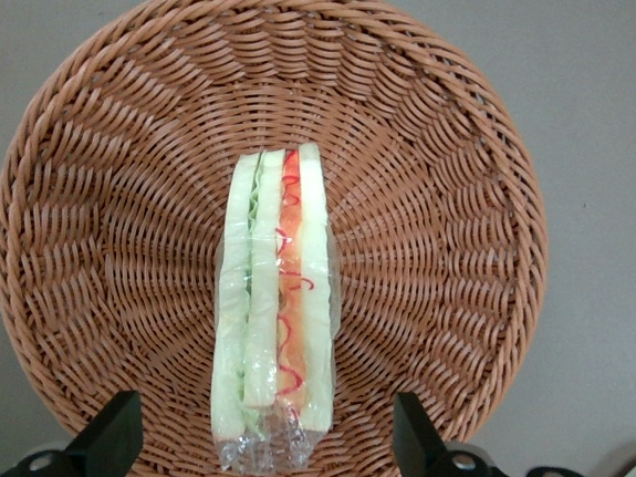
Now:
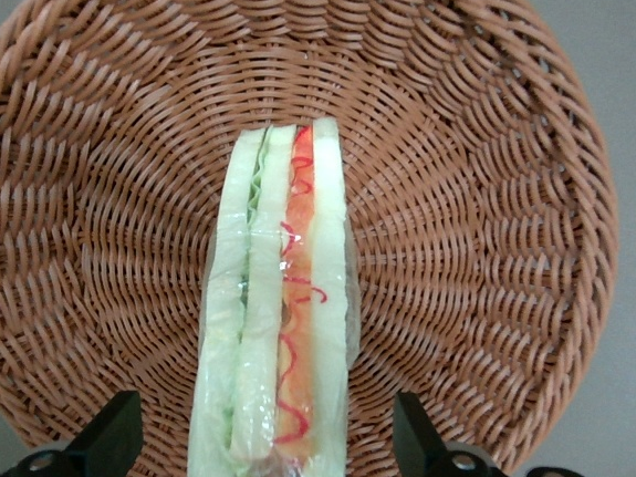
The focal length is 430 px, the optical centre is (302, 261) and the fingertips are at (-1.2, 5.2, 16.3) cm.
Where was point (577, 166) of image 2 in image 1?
[510, 176]
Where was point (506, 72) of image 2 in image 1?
[450, 103]
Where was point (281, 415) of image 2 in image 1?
[281, 374]
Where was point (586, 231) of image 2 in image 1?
[521, 228]
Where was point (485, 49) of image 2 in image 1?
[432, 86]
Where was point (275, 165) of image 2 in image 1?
[269, 183]
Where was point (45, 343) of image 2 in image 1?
[77, 340]
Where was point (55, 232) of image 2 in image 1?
[84, 245]
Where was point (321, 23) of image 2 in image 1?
[302, 66]
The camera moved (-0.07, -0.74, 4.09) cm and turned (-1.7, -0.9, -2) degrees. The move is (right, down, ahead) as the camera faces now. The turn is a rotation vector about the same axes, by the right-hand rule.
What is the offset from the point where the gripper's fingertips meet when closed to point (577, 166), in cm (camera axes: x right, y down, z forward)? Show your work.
Match in image 1: (510, 176)
Lens distortion: small
With the camera's turn undone = (510, 176) rotated by (1.7, 0.9, 2) degrees = (523, 169)
Disparity in x = 523 - 577 = -54 px
Pixels from centre = 523 - 302 = 221 px
Depth = (focal length · move right - pixels from centre · move ahead) / disparity = (430 · (-0.07) - 221 · 4.09) / (-54) = (-30.1 - 903.89) / (-54) = -933.99 / (-54) = 17.3 cm
Right of the camera ≈ 11.2 cm
Down from the camera ≈ -3.9 cm
From the fingertips = (right, down, depth) - fingertips = (11.2, -3.9, 17.3) - (-1.2, 5.2, 16.3) = (12.4, -9.1, 1.0) cm
Would closing now pinch that exact spot? no
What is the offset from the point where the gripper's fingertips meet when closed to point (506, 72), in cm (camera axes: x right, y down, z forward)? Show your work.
Match in image 1: (450, 103)
Lens distortion: small
With the camera's turn undone = (450, 103) rotated by (1.7, 0.9, 2) degrees = (465, 93)
Disparity in x = 465 - 506 = -41 px
Pixels from centre = 465 - 302 = 163 px
Depth = (focal length · move right - pixels from centre · move ahead) / disparity = (430 · (-0.07) - 163 · 4.09) / (-41) = (-30.1 - 666.67) / (-41) = -696.77 / (-41) = 17.0 cm
Right of the camera = (x - centre x) · depth / focal length = (506 - 302) · 17.0 / 430 = 8.1 cm
Down from the camera = (y - centre y) · depth / focal length = (72 - 261) · 17.0 / 430 = -7.5 cm
From the fingertips = (right, down, depth) - fingertips = (8.1, -7.5, 17.0) - (-1.2, 5.2, 16.3) = (9.3, -12.7, 0.7) cm
Would closing now pinch that exact spot? no
